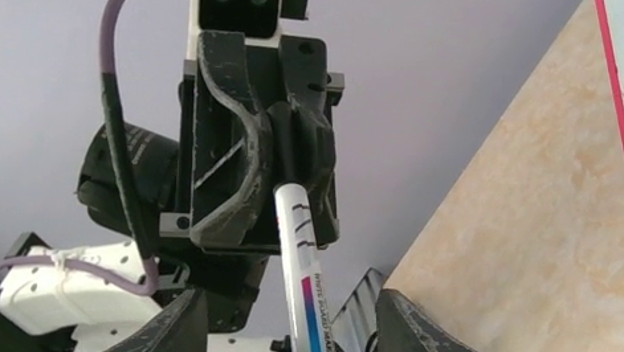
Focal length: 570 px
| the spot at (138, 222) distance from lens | 32.3 centimetres |
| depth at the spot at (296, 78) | 25.4 centimetres |
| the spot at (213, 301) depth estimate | 36.8 centimetres |
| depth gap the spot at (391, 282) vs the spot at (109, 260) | 32.8 centimetres |
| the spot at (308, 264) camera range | 15.2 centimetres |
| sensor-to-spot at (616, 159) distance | 48.9 centimetres |
